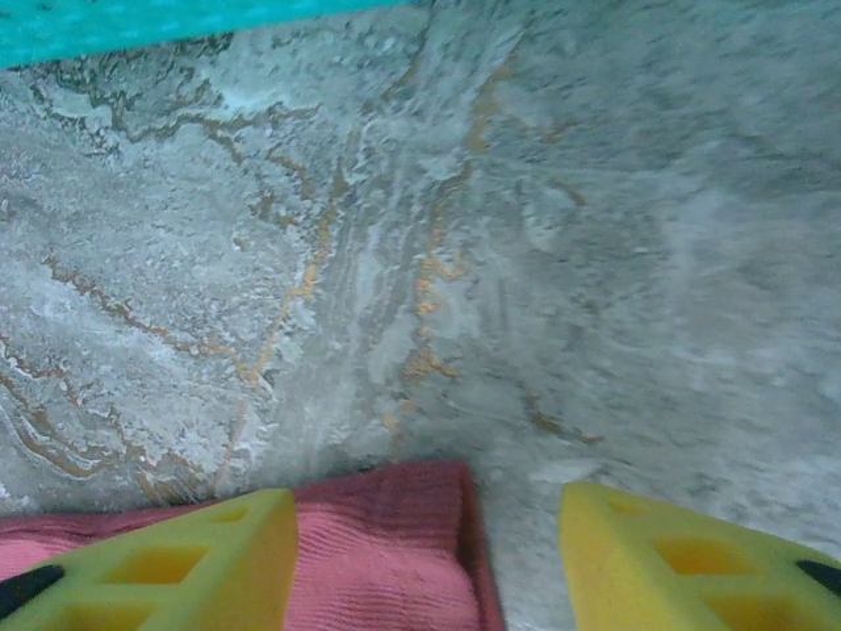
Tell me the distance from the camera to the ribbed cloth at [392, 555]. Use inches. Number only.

3.9

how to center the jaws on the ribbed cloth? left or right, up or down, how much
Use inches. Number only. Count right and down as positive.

-0.3, 0.5

